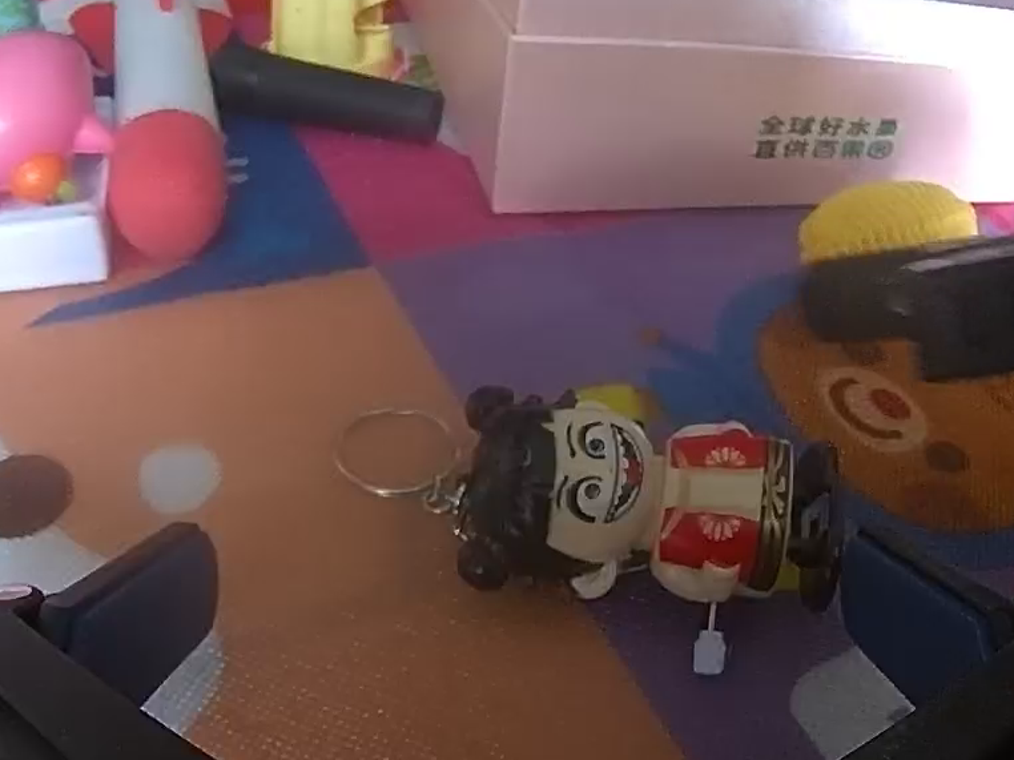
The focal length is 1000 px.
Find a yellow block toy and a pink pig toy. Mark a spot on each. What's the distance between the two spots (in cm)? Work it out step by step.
Yellow block toy: at (330, 7), depth ≈ 31.0 cm
Pink pig toy: at (4, 113), depth ≈ 22.8 cm
Gap in the image plane ≈ 8.4 cm
Depth gap = 31.0 - 22.8 = 8.2 cm
Straight-line distance = √(gap in the image plane² + depth gap²) = √(8.4² + 8.2²) = 11.7 cm
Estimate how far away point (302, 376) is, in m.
0.210
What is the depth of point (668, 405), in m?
0.215
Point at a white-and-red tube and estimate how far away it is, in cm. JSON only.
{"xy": [164, 107], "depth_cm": 25.2}
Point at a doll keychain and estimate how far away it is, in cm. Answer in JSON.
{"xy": [656, 506], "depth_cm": 14.5}
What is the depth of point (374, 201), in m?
0.274
